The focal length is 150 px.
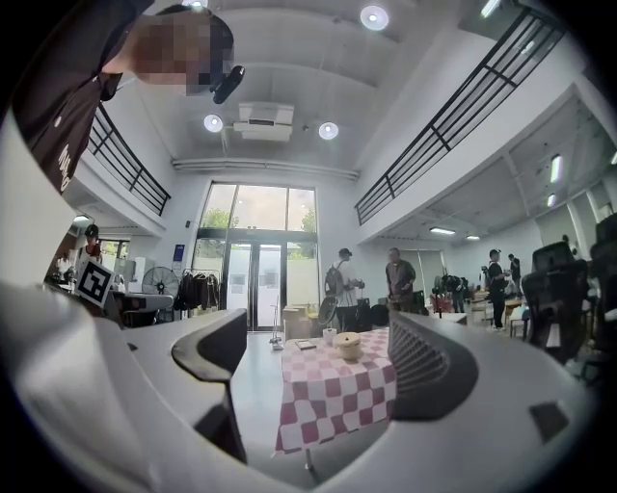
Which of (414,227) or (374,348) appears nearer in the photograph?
(374,348)

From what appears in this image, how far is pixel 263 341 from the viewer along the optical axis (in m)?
2.680

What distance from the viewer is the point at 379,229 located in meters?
3.268

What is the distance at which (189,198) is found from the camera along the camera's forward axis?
3521 millimetres

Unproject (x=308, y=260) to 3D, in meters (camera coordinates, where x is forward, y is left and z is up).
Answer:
(4.125, 0.148, -0.499)

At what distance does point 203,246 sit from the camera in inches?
140.43

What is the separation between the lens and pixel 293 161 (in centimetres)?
444.2

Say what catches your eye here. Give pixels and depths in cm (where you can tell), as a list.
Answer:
- round box (347, 345): 65.9 cm
- checkered bench (333, 399)

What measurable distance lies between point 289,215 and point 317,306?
282.7cm

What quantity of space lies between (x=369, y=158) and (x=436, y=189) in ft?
8.938

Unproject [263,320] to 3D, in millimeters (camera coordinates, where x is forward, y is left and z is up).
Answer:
(3377, 1278, -1994)

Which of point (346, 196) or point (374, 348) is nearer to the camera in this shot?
point (374, 348)

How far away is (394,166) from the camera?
280.7cm

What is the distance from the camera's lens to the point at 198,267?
3.373 m

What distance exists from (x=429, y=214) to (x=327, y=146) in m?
3.924

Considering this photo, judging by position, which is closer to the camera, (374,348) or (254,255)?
(374,348)

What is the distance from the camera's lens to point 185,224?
329.6cm

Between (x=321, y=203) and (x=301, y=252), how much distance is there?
5.451ft
